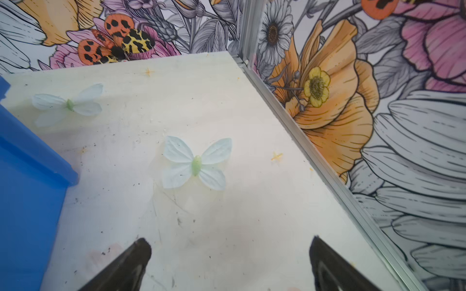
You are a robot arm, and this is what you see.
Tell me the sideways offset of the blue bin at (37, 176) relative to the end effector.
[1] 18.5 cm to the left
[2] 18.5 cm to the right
1
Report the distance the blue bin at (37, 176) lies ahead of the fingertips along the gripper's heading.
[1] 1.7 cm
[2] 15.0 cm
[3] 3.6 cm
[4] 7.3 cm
4
